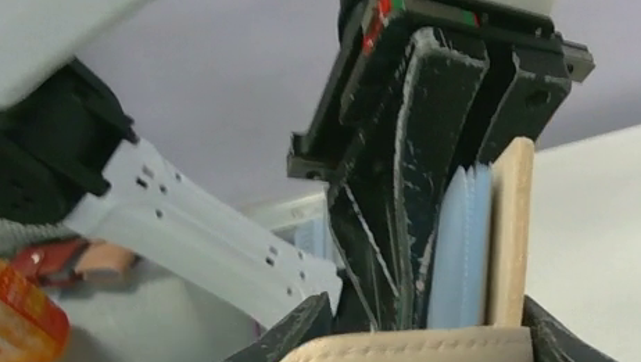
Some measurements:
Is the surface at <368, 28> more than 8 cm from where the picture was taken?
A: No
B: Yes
B: Yes
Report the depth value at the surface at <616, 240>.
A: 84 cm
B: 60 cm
B: 60 cm
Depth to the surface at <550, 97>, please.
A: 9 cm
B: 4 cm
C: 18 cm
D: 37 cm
C: 18 cm
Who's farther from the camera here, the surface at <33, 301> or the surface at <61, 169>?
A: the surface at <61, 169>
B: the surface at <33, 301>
B: the surface at <33, 301>
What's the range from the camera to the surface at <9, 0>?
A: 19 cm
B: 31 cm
B: 31 cm
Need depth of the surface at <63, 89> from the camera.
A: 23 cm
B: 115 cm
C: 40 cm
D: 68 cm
C: 40 cm
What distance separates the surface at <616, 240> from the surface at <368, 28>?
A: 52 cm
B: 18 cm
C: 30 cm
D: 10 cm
A: 52 cm
